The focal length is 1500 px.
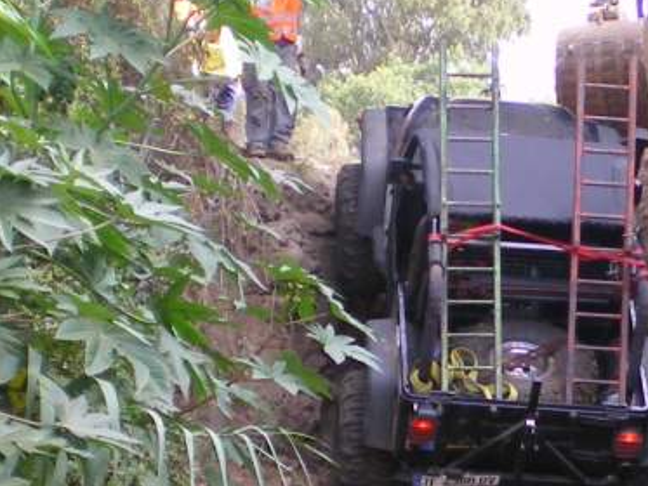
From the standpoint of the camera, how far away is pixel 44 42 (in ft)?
14.4

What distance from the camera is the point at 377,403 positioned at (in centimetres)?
798

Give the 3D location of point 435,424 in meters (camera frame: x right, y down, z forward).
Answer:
(0.58, 0.94, 7.79)

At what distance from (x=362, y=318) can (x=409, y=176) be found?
1.22m

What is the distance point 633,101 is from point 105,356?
5163 mm

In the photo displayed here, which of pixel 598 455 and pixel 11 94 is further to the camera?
pixel 598 455

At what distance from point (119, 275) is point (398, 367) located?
3.30 metres

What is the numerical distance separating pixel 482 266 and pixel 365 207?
1.57m

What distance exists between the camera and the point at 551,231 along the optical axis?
857cm

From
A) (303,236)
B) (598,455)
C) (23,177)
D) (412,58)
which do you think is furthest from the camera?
(412,58)

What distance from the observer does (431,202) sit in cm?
850

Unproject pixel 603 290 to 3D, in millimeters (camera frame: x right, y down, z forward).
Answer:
(1589, 273, 8451)

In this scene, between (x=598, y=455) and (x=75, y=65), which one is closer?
(x=75, y=65)

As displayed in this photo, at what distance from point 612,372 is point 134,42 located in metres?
4.59

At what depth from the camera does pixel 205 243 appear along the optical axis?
4607mm

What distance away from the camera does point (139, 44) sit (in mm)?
4566

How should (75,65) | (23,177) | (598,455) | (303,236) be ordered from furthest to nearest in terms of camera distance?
(303,236) > (598,455) > (75,65) > (23,177)

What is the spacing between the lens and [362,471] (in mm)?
8167

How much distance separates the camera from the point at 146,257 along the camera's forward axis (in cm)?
473

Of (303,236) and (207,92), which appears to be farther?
(303,236)

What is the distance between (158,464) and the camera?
4514 mm

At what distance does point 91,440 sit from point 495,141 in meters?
4.59

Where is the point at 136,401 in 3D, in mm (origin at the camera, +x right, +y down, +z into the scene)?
(-556, 474, 4563)
